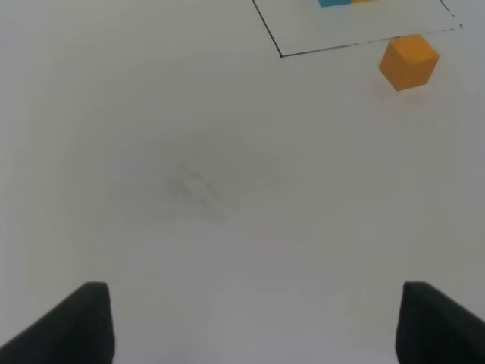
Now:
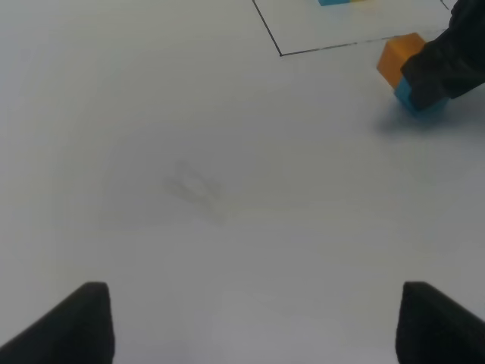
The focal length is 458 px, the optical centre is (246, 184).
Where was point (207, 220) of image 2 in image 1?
[208, 221]
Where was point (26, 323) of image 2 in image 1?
[28, 325]
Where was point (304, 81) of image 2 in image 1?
[305, 82]
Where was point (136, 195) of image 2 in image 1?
[138, 196]
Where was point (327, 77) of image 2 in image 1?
[329, 78]
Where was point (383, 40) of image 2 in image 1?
[385, 41]
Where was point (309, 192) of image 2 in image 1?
[310, 194]
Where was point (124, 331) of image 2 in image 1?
[125, 333]
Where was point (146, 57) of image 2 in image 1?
[148, 59]
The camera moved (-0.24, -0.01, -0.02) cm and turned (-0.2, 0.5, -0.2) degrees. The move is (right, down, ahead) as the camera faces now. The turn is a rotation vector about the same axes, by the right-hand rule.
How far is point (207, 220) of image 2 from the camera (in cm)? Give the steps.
Match in image 1: (208, 221)
Lens distortion: small
Without the rotation = (208, 221) rotated by (0.2, -0.5, 0.2) degrees = (204, 219)
Shift in x = 204 - 207 = -3 px, too small to triangulate
Depth: about 39.5 cm
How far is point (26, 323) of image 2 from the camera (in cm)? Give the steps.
Match in image 1: (28, 325)
Lens distortion: small
Without the rotation = (28, 325) rotated by (0.2, -0.5, 0.2) degrees = (23, 323)
Shift in x = 23 - 26 = -3 px, too small to triangulate
Depth: about 33.7 cm
